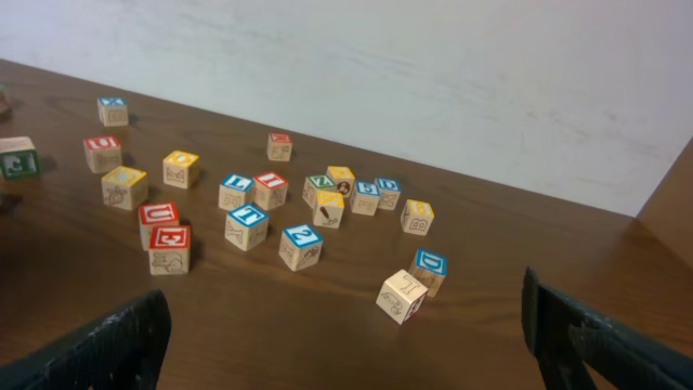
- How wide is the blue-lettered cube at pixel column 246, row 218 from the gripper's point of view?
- 1.6 in.
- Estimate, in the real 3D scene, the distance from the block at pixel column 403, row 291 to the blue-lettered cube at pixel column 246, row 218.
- 6.4 in.
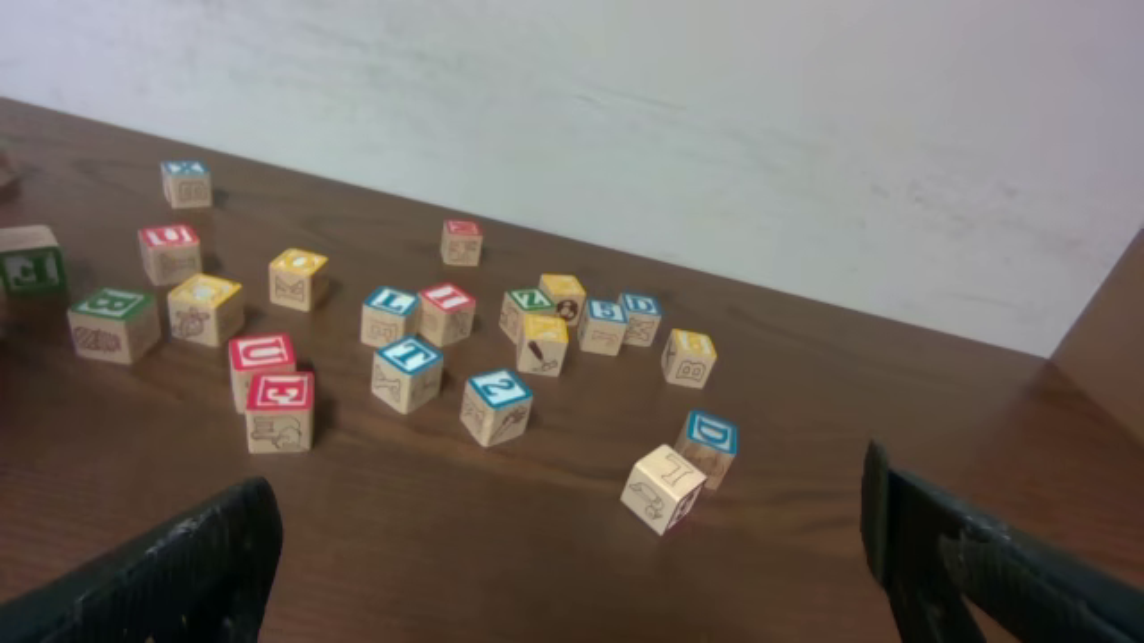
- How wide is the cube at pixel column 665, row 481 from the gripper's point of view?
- 1.5 in.
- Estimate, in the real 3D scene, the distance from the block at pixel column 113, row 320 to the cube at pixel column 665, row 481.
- 12.2 in.
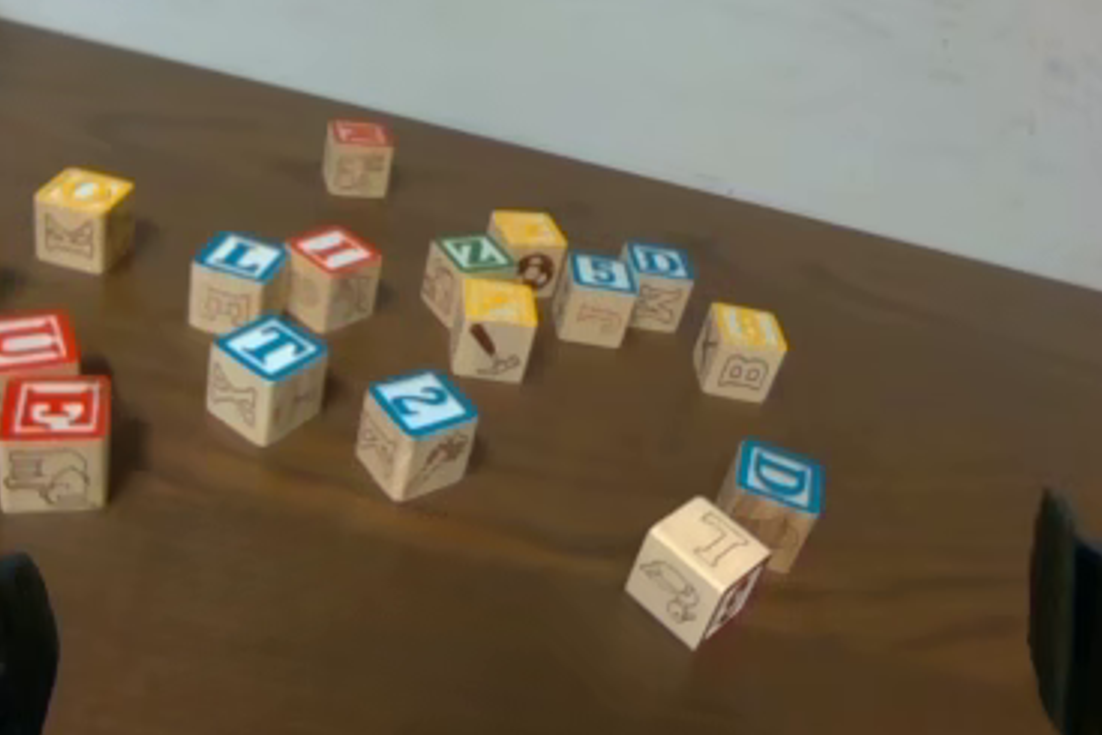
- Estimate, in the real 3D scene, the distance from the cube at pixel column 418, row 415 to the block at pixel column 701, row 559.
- 4.1 in.
